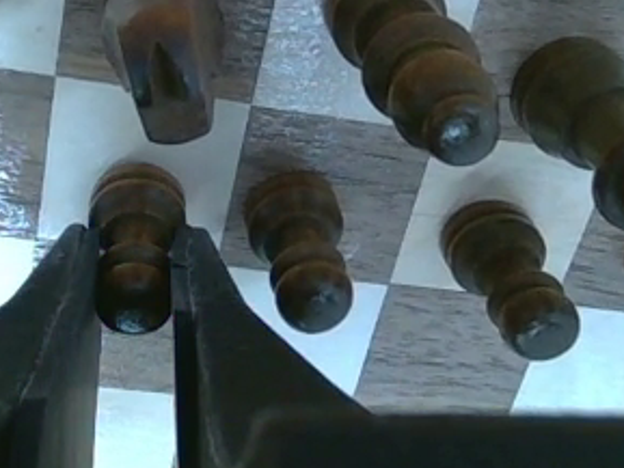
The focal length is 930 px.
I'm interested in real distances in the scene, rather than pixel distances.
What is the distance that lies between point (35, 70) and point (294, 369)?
2.78 inches

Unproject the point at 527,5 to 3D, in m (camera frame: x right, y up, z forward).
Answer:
(0.032, 0.035, 0.143)

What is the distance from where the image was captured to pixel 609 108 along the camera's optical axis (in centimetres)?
13.3

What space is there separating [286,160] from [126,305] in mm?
38

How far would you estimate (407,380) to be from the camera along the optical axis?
18.0 centimetres

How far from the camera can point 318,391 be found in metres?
0.09

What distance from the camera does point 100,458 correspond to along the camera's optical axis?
7.04 inches

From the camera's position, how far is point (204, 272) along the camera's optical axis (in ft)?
0.39

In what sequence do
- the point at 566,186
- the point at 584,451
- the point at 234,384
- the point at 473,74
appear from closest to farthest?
the point at 584,451
the point at 234,384
the point at 473,74
the point at 566,186

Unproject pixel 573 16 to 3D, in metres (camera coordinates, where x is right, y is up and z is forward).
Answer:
(0.039, 0.033, 0.145)

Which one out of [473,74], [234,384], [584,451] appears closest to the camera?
[584,451]

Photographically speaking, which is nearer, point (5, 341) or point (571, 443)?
point (571, 443)

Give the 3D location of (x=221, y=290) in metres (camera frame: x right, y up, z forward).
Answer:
(-0.011, -0.007, 0.112)

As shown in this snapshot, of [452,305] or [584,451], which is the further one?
[452,305]

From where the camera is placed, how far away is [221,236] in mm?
156

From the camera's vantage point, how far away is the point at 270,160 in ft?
0.49

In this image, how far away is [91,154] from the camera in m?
0.14

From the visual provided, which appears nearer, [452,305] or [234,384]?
[234,384]

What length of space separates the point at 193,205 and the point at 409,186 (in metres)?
0.04

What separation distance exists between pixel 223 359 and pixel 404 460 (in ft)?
0.19

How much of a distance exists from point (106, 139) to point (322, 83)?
0.04 metres

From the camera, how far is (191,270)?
0.392ft

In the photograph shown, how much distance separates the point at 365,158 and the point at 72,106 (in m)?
0.05
